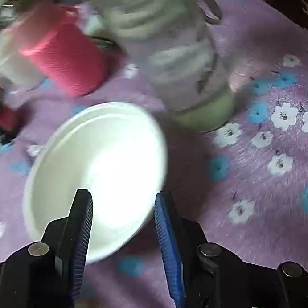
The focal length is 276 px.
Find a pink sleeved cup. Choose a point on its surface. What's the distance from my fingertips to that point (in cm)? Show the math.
Where the fingertips would meet: pixel (125, 208), depth ≈ 12.9 cm
Pink sleeved cup: pixel (62, 53), depth ≈ 31.2 cm
Forward = object depth - fingertip depth = 31.2 - 12.9 = 18.3 cm
Right of the fingertips ≈ -7.2 cm
Down from the fingertips ≈ -13.0 cm
Straight-line distance = sqrt(forward^2 + right^2 + down^2) = sqrt(18.3^2 + (-7.2)^2 + (-13.0)^2) = 23.6 cm
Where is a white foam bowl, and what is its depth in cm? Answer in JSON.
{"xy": [96, 174], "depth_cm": 27.3}
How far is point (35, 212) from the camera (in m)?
0.25
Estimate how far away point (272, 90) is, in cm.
21.2
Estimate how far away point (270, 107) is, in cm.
20.9
